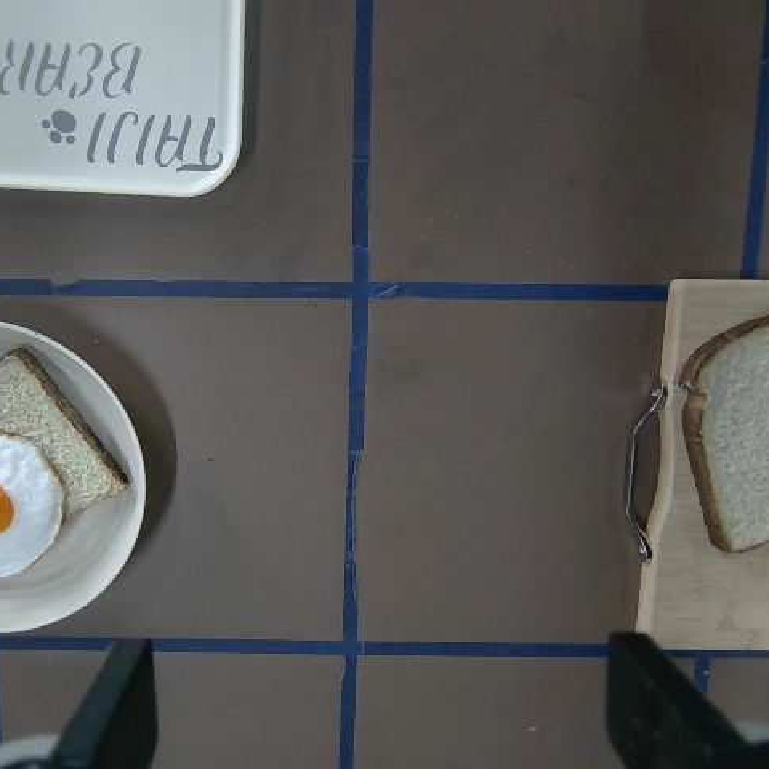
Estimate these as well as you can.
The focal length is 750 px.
Query: The bread near (756, 380): nearer than 23 centimeters to the end effector's fingertips? Yes or no?
Result: No
